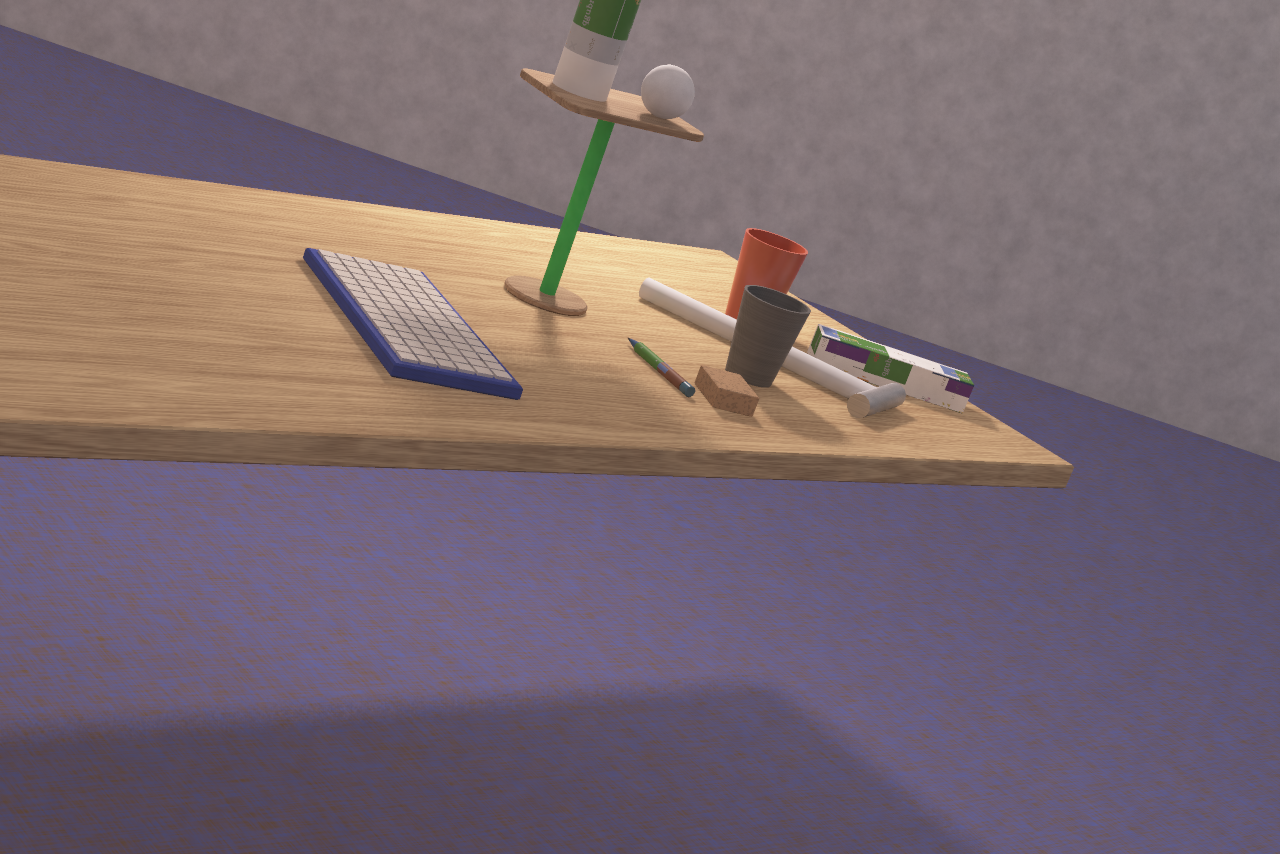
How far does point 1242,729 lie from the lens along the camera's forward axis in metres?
3.750

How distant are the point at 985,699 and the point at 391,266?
1585 mm

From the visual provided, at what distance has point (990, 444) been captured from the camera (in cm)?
245.9

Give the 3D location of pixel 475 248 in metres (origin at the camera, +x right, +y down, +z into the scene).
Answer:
(-0.186, -0.202, 2.486)

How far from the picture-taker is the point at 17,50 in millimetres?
5244

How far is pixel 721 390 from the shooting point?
2.217m

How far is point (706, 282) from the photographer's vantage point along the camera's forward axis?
271.6 centimetres

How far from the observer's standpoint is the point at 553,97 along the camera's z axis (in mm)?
2252

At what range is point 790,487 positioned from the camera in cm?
414.1

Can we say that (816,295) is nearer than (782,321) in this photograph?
No

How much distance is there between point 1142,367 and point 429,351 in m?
3.971

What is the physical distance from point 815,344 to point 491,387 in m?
0.622

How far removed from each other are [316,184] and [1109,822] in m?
2.588

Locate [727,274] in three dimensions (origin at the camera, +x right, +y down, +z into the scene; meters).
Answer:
(0.111, -0.194, 2.795)

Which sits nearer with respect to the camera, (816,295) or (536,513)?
(536,513)

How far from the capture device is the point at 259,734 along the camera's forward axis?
257.4 cm

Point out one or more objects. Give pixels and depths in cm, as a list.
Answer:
- ball (667, 91): 228.9 cm
- box (726, 391): 221.8 cm

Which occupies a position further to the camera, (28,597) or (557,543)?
(557,543)
